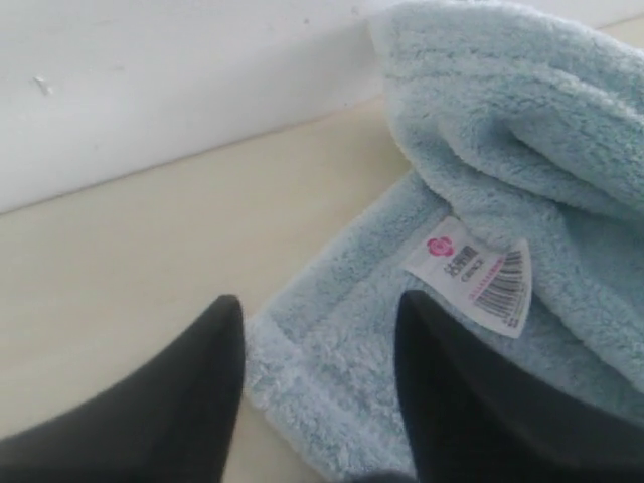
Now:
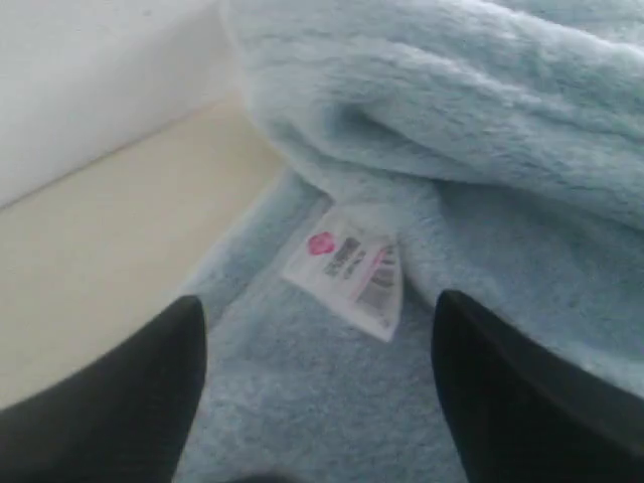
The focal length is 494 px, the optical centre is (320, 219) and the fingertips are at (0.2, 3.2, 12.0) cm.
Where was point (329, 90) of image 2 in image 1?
[488, 102]
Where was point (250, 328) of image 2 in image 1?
[377, 306]
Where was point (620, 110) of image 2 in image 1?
out of view
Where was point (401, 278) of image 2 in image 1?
[531, 284]
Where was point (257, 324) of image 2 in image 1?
[383, 304]
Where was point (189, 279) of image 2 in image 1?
[320, 255]
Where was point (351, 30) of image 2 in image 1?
[516, 54]
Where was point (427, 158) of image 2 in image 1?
[560, 181]
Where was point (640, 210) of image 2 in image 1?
out of view
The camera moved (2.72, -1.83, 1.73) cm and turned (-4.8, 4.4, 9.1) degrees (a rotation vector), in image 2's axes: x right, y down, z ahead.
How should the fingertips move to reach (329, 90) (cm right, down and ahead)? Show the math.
Match in image 1: (488, 102)
Lens distortion: small
Corrected for the turn = (488, 102) rotated by (4.8, -4.4, -9.1) degrees = (427, 38)
Disparity in x = 427 - 329 = 98 px
Pixels from centre = 427 - 320 = 107 px
Depth = (focal length · move right - pixels from centre · move ahead) / disparity = (494 · 2.72 - 107 · 1.73) / 98 = (1343.68 - 185.11) / 98 = 1158.57 / 98 = 11.8 cm
Right of the camera = (x - centre x) · depth / focal length = (329 - 320) · 11.8 / 494 = 0.2 cm
Down from the camera = (y - centre y) · depth / focal length = (90 - 219) · 11.8 / 494 = -3.1 cm
From the fingertips = (right, down, depth) - fingertips = (0.2, -3.1, 11.8) - (0.2, 3.2, 12.0) = (0.0, -6.3, -0.2) cm
Would the fingertips close on that exact spot? no
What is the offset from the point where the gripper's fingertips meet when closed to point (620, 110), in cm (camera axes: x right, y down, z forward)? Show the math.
Match in image 1: out of view, so can't triangulate
Estimated depth ≈ 11.7 cm
Right of the camera = (x - centre x) · depth / focal length = (620 - 320) · 11.7 / 494 = 7.1 cm
Down from the camera = (y - centre y) · depth / focal length = (110 - 219) · 11.7 / 494 = -2.6 cm
From the fingertips = (right, down, depth) - fingertips = (7.1, -2.6, 11.7) - (0.2, 3.2, 12.0) = (6.9, -5.8, -0.3) cm
Would the fingertips close on that exact spot? no
